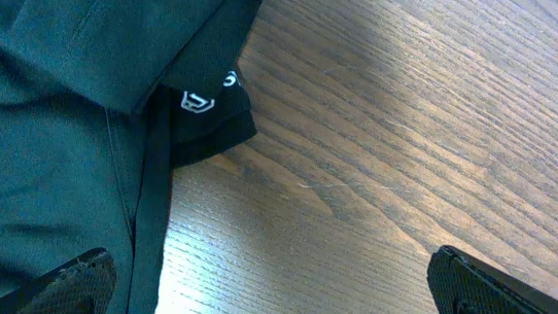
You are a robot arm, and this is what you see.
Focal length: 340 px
Checking the surface at (465, 188) against the surface at (194, 304), the farther from the camera turns out to be the surface at (465, 188).
Straight-line distance, the surface at (465, 188) to the surface at (495, 288): 172 mm.
When the surface at (299, 280) and the surface at (495, 288) are compared by camera distance, the farther is the surface at (299, 280).
Looking through the camera, the surface at (377, 31) is about 214 mm away.
The surface at (501, 162) sits 231 mm from the camera.
